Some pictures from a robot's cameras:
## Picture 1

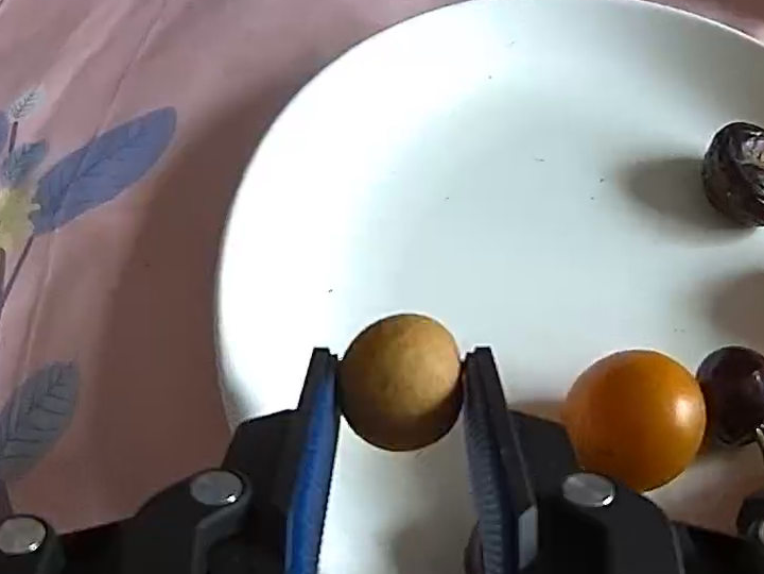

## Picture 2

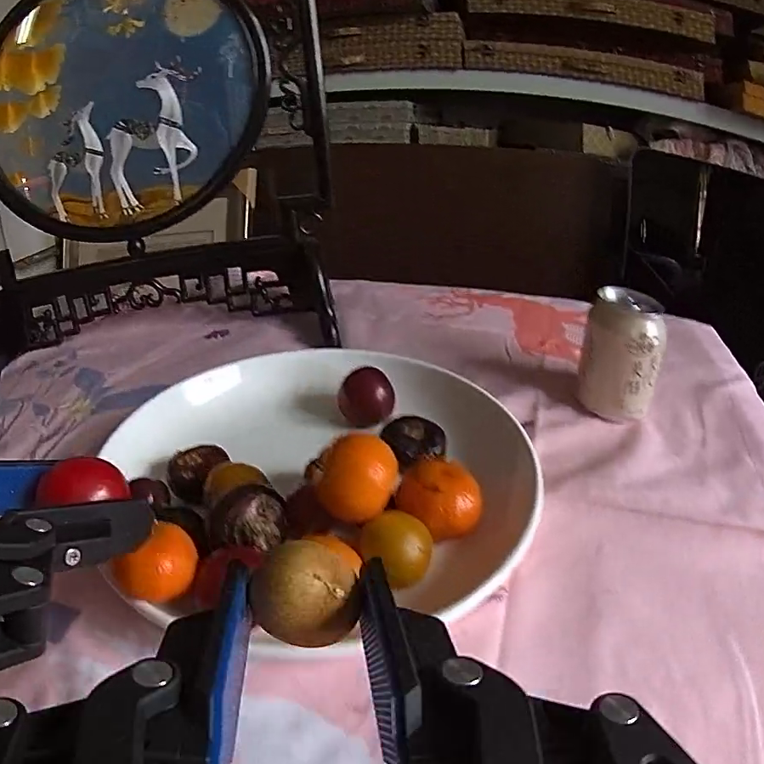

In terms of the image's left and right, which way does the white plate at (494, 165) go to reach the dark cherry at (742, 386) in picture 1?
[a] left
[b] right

b

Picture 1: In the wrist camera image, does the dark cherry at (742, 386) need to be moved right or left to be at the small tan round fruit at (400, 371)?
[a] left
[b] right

a

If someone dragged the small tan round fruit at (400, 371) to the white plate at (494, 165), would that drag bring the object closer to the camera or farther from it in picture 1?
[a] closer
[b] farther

b

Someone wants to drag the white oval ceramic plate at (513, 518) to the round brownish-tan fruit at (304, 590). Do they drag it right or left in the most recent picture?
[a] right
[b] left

b

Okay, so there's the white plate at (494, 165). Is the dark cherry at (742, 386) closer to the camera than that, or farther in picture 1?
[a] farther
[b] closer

b

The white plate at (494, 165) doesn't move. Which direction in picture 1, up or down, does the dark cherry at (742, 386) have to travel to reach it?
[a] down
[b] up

b

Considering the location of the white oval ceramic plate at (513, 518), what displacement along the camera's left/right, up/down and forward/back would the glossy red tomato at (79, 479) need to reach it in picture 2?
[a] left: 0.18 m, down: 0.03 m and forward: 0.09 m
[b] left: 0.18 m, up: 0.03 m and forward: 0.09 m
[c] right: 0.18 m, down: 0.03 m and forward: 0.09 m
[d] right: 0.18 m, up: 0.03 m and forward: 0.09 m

c

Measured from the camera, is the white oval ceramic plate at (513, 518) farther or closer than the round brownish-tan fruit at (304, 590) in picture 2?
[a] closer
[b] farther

b

